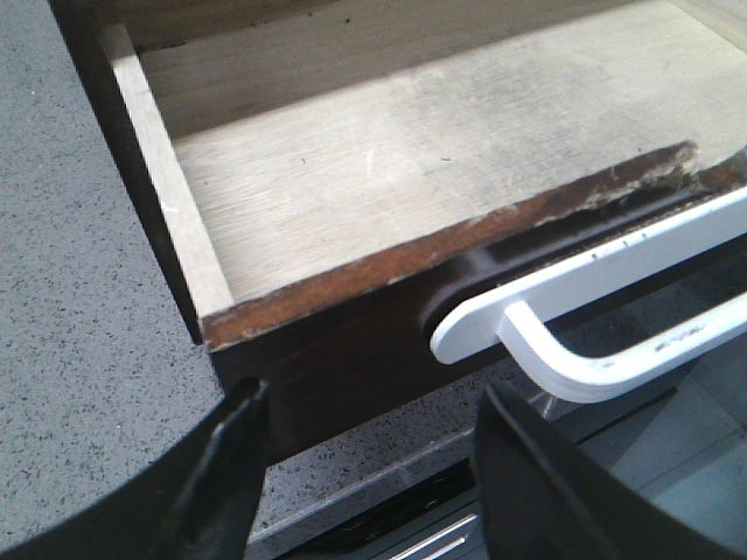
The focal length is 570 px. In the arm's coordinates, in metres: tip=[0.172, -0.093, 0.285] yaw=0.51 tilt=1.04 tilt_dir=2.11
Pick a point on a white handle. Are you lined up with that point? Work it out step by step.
White handle: pixel (574, 378)
Spot straight below the gripper: (374, 519)
Error right in the image ~ 0.051 m
Error up in the image ~ 0.021 m
Image right, in the arm's axes = (cos(yaw), sin(yaw)) = (cos(0.51), sin(0.51)) = (0.873, 0.488)
Image up, in the arm's axes = (-sin(yaw), cos(yaw)) = (-0.488, 0.873)
Move = error right * image right + error up * image up = 0.051 * (0.873, 0.488) + 0.021 * (-0.488, 0.873) = (0.034, 0.043) m
New position = tip + move = (0.172, -0.093) + (0.034, 0.043) = (0.206, -0.050) m
Length of the move = sqrt(0.034**2 + 0.043**2) = 0.055 m
Lined up (within 0.02 m)? 0.055 >= 0.02, so no
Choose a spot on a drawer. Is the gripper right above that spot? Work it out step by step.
Drawer: pixel (341, 166)
Spot straight below the gripper: (374, 519)
Error right in the image ~ -0.015 m
Error up in the image ~ 0.151 m
Image right, in the arm's axes = (cos(yaw), sin(yaw)) = (cos(0.51), sin(0.51)) = (0.873, 0.488)
Image up, in the arm's axes = (-sin(yaw), cos(yaw)) = (-0.488, 0.873)
Move = error right * image right + error up * image up = -0.015 * (0.873, 0.488) + 0.151 * (-0.488, 0.873) = (-0.087, 0.125) m
New position = tip + move = (0.172, -0.093) + (-0.087, 0.125) = (0.085, 0.032) m
Length of the move = sqrt((-0.087)**2 + 0.125**2) = 0.152 m
Lined up (within 0.02 m)? 0.152 >= 0.02, so no
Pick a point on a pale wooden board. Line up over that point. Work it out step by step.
Pale wooden board: pixel (201, 267)
Spot straight below the gripper: (374, 519)
Error right in the image ~ -0.046 m
Error up in the image ~ 0.045 m
Image right, in the arm's axes = (cos(yaw), sin(yaw)) = (cos(0.51), sin(0.51)) = (0.873, 0.488)
Image up, in the arm's axes = (-sin(yaw), cos(yaw)) = (-0.488, 0.873)
Move = error right * image right + error up * image up = -0.046 * (0.873, 0.488) + 0.045 * (-0.488, 0.873) = (-0.062, 0.017) m
New position = tip + move = (0.172, -0.093) + (-0.062, 0.017) = (0.110, -0.076) m
Length of the move = sqrt((-0.062)**2 + 0.017**2) = 0.064 m
Lined up before the move (within 0.02 m)? 0.064 >= 0.02, so no
